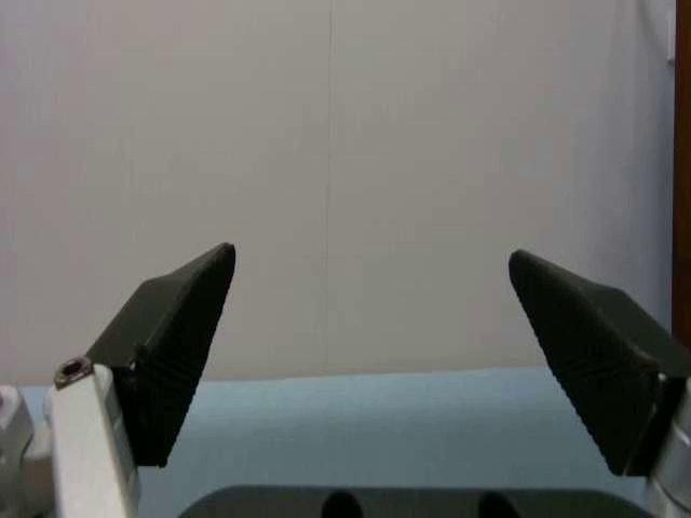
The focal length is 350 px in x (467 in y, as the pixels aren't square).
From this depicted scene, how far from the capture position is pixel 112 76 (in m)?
0.610

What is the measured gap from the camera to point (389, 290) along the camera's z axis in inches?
27.95

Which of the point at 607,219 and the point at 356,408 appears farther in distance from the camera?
the point at 607,219

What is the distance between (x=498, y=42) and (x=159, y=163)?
71.0 centimetres

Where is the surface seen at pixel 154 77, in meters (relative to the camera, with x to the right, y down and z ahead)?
(-0.333, -0.244, 0.622)

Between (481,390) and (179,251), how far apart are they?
57.8 centimetres

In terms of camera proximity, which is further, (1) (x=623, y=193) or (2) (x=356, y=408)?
(1) (x=623, y=193)

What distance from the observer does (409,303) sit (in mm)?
717

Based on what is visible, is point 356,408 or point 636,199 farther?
point 636,199

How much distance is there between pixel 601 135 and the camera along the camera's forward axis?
800 mm

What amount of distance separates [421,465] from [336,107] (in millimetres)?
509

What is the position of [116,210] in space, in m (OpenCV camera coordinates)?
(-0.401, -0.065, 0.618)

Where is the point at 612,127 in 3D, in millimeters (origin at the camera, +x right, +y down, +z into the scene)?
(627, -229, 805)

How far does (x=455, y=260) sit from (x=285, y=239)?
1.152 ft

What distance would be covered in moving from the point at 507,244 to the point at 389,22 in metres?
0.428

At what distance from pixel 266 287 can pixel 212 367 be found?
5.73 inches

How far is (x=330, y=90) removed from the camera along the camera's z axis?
0.682 metres

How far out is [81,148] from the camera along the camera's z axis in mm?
622

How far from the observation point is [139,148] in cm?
62.2

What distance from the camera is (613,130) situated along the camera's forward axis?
2.644 ft

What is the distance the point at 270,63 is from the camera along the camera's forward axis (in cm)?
65.9
